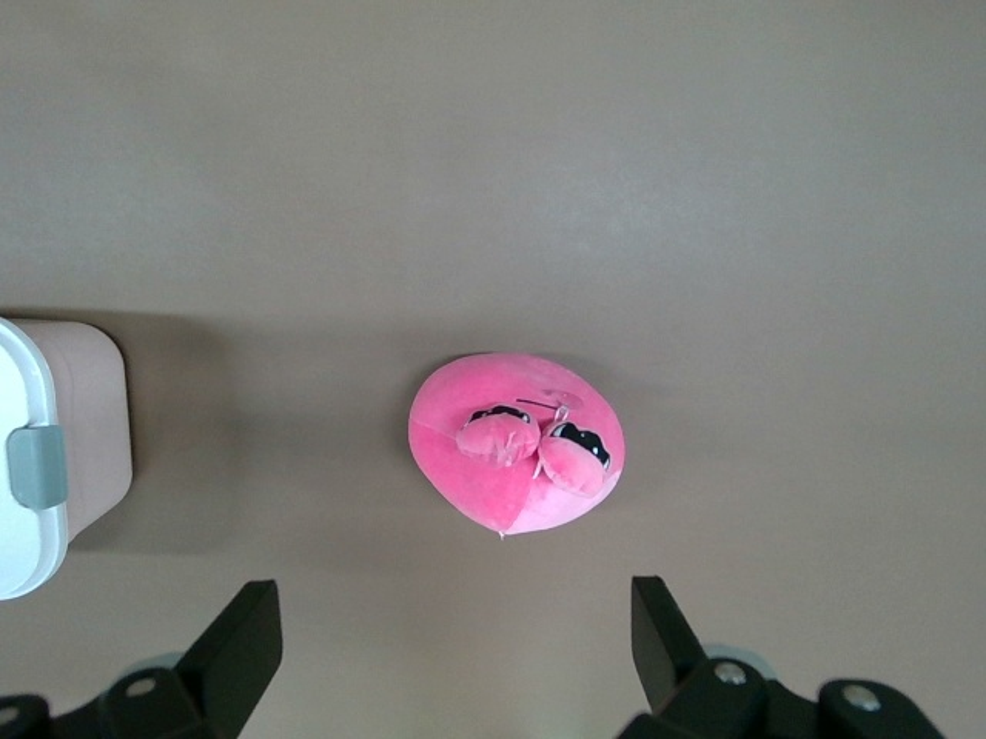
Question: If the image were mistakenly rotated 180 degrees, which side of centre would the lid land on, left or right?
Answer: right

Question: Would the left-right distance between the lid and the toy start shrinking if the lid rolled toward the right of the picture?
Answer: yes

